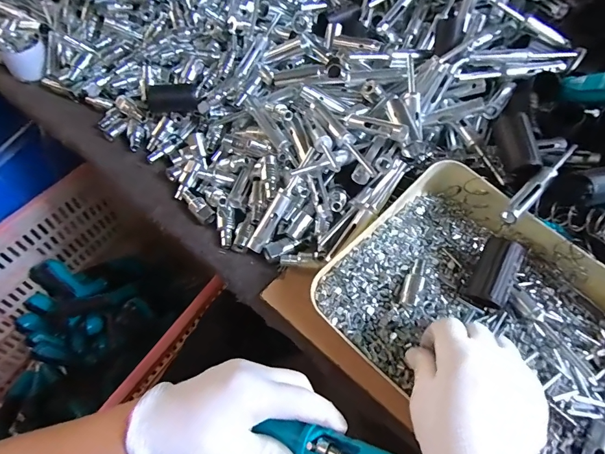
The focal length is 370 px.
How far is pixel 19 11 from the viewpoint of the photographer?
61.3 centimetres

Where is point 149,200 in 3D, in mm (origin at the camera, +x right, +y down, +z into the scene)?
(-195, -34, 467)

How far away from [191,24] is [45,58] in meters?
0.248

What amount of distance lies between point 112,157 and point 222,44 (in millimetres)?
234

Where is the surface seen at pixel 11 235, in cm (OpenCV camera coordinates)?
(-57.7, 1.6, 72.8)

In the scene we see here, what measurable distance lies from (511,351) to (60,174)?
908mm

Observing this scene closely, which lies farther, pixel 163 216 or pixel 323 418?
pixel 163 216

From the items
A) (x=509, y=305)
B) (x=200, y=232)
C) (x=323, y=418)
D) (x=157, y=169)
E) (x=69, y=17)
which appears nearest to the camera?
(x=323, y=418)

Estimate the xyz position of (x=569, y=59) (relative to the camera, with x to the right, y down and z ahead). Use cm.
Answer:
(33.7, -21.2, 46.2)

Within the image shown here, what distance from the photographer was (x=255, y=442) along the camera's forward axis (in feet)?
0.852

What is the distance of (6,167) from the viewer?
727 millimetres

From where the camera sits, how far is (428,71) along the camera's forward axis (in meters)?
0.445

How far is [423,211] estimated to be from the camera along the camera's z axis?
41.1cm

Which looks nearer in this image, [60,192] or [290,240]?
[290,240]

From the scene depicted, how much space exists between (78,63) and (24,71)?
112mm

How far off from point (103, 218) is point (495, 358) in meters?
0.910

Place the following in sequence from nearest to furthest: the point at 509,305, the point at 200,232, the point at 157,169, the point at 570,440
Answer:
the point at 570,440 < the point at 509,305 < the point at 200,232 < the point at 157,169

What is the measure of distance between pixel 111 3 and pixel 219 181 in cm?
34.7

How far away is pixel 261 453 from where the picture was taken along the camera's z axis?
258 millimetres

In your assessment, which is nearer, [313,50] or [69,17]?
[313,50]

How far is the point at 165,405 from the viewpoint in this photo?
0.885 ft

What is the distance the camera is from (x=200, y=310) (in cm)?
62.2

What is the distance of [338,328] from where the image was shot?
33.6 cm
